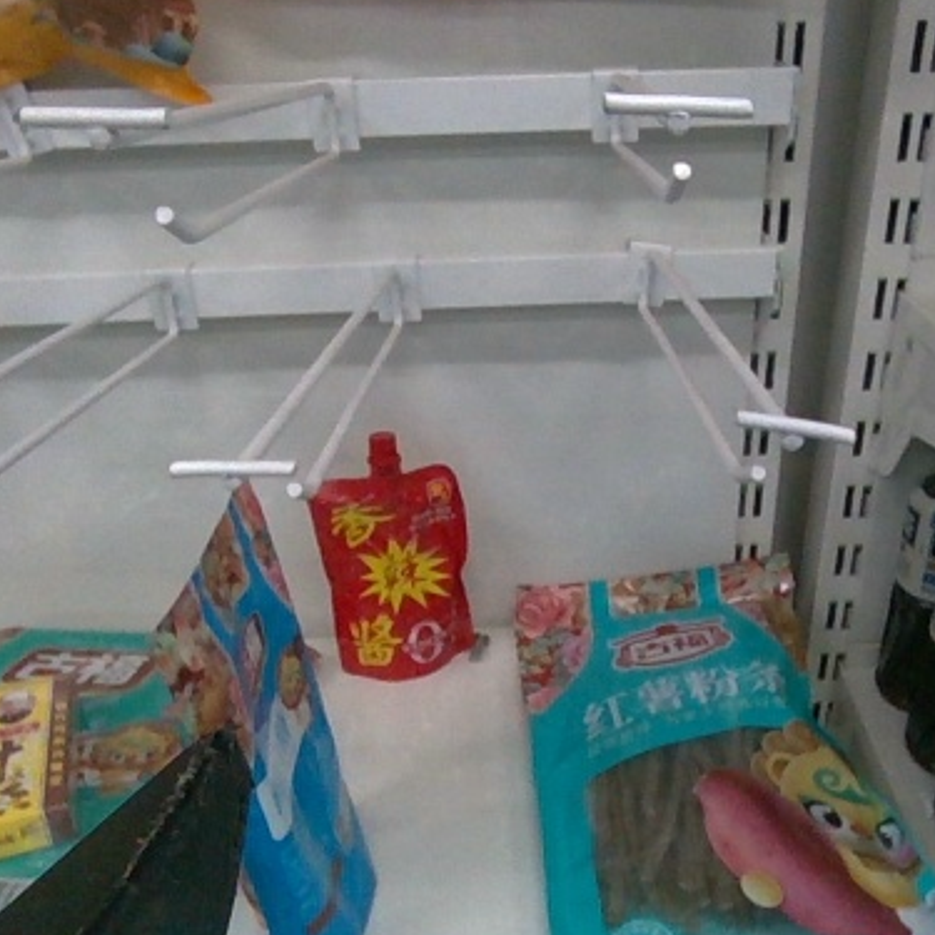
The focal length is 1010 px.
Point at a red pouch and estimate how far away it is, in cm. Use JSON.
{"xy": [387, 529], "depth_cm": 64.8}
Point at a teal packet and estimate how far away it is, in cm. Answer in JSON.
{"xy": [754, 928], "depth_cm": 45.5}
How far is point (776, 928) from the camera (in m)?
0.454
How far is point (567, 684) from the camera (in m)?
0.655
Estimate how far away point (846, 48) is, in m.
0.593
